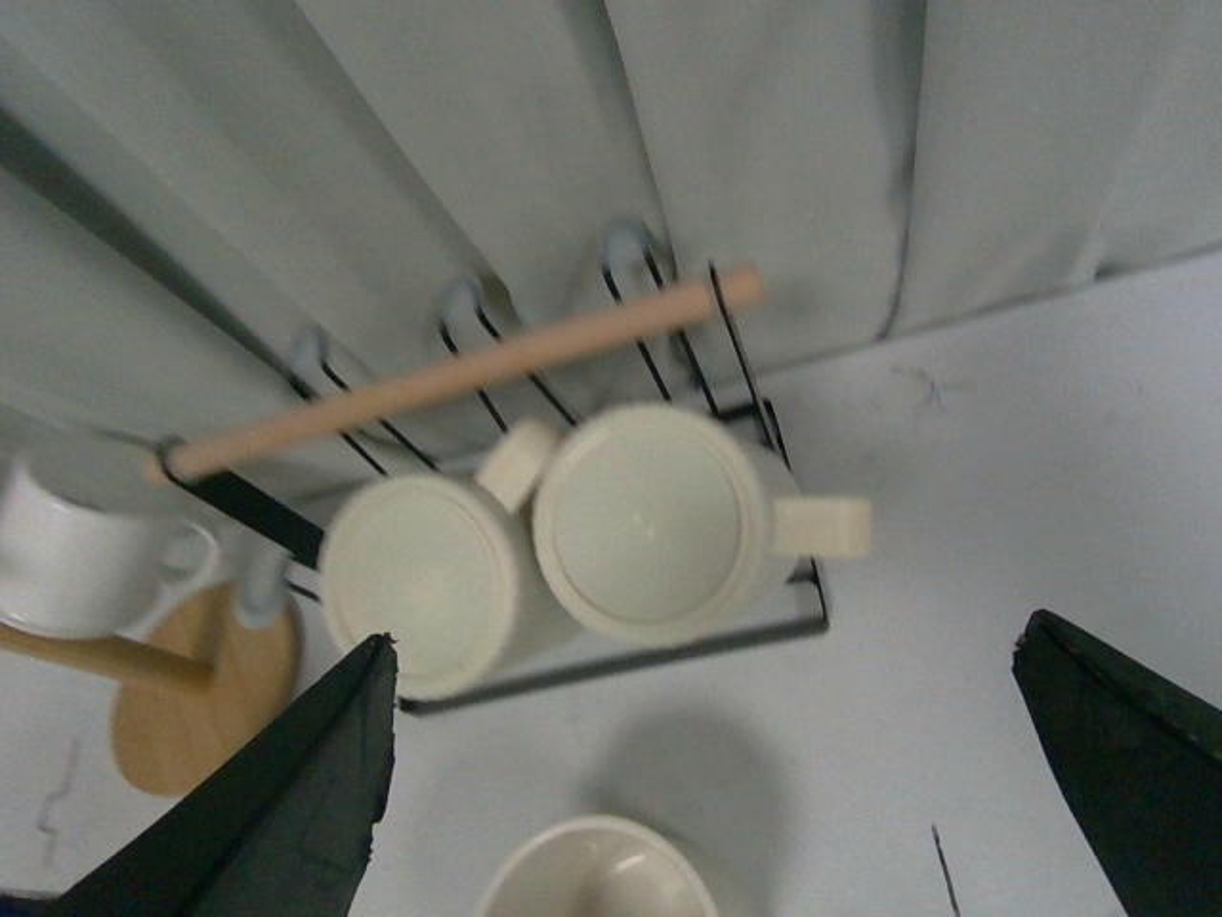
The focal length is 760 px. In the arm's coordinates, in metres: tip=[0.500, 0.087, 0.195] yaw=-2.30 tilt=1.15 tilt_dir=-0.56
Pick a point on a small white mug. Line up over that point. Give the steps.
Small white mug: pixel (673, 524)
Where the gripper would land: (854, 868)
Error right in the picture ≈ -0.025 m
Error up in the picture ≈ 0.074 m
Picture right, in the arm's axes = (cos(yaw), sin(yaw)) = (cos(-2.30), sin(-2.30)) = (-0.666, -0.746)
Picture up, in the arm's axes = (-sin(yaw), cos(yaw)) = (0.746, -0.666)
Move = error right × picture right + error up × picture up = -0.025 × (-0.666, -0.746) + 0.074 × (0.746, -0.666) = (0.072, -0.031) m
Goal = tip + move = (0.500, 0.087) + (0.072, -0.031) = (0.572, 0.056) m
Distance to move = √(0.072² + (-0.031)²) = 0.078 m
Lined up before moving (within 0.02 m)? 0.078 ≥ 0.02, so no
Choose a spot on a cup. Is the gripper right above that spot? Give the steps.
Cup: pixel (90, 530)
Where the gripper would land: (854, 868)
Error right in the picture ≈ -0.276 m
Error up in the picture ≈ 0.115 m
Picture right, in the arm's axes = (cos(yaw), sin(yaw)) = (cos(-2.30), sin(-2.30)) = (-0.666, -0.746)
Picture up, in the arm's axes = (-sin(yaw), cos(yaw)) = (0.746, -0.666)
Move = error right × picture right + error up × picture up = -0.276 × (-0.666, -0.746) + 0.115 × (0.746, -0.666) = (0.270, 0.129) m
Goal = tip + move = (0.500, 0.087) + (0.270, 0.129) = (0.770, 0.216) m
Distance to move = √(0.270² + 0.129²) = 0.299 m
Lined up (within 0.02 m)? 0.299 ≥ 0.02, so no
